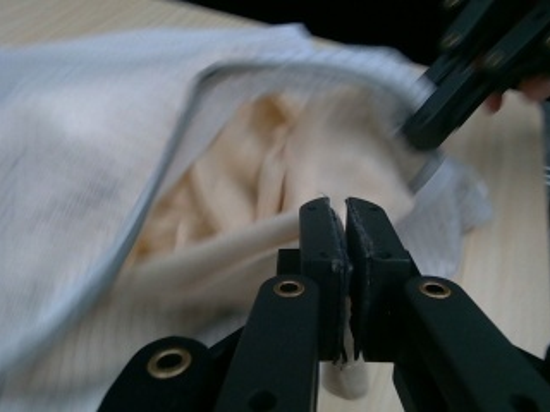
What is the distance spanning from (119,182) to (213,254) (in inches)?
3.60

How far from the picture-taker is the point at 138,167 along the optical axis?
23.5 centimetres

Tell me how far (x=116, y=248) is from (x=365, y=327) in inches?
6.24

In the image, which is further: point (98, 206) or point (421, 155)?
point (98, 206)

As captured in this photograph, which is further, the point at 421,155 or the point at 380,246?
the point at 421,155

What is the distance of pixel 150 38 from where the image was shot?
330 millimetres

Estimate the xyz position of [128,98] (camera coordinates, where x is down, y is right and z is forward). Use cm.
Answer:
(-7.5, -10.2, 26.8)

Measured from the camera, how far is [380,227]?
8.9 centimetres

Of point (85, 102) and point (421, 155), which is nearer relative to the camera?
point (421, 155)

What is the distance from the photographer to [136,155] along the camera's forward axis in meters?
0.24

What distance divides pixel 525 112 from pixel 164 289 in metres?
0.31

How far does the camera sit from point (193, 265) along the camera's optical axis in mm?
179

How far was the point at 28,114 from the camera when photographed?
257mm

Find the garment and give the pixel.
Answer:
(243, 198)

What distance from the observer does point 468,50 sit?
17.7cm

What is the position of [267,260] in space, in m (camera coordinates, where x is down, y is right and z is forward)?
(0.025, -0.003, 0.175)

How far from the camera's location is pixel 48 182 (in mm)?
230

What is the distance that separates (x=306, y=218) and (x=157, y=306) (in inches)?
4.68
